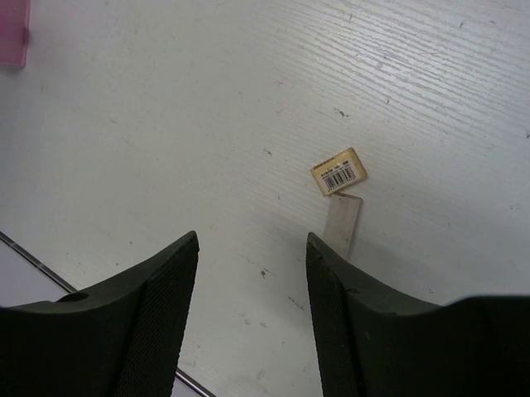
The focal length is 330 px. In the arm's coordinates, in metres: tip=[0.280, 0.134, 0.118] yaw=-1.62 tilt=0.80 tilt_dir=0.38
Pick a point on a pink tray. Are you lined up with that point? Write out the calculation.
Pink tray: at (19, 25)
Spot straight below the gripper: (312, 203)
Offset right in the picture ≈ -0.303 m
Offset up in the picture ≈ 0.159 m
Picture right, in the arm's axes = (cos(yaw), sin(yaw)) = (cos(-1.62), sin(-1.62)) = (-0.049, -0.999)
Picture up, in the arm's axes = (-sin(yaw), cos(yaw)) = (0.999, -0.049)
Move = offset right · picture right + offset up · picture up = -0.303 · (-0.049, -0.999) + 0.159 · (0.999, -0.049) = (0.174, 0.295) m
Goal = tip + move = (0.280, 0.134) + (0.174, 0.295) = (0.454, 0.429) m
Length of the move = √(0.174² + 0.295²) = 0.342 m
Lined up (within 0.02 m)? 0.342 ≥ 0.02, so no
